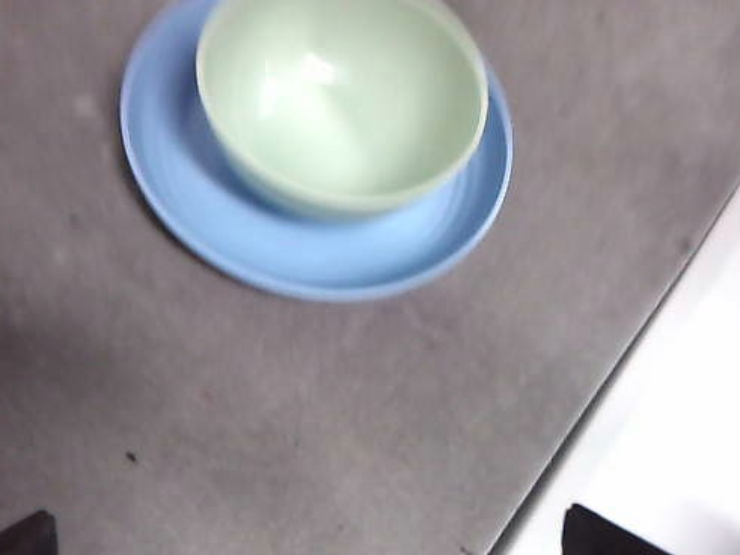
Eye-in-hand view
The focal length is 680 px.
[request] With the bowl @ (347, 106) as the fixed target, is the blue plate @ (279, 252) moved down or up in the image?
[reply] up
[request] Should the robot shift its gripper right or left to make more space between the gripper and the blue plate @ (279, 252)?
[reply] right
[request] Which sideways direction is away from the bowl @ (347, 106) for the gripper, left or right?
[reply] left
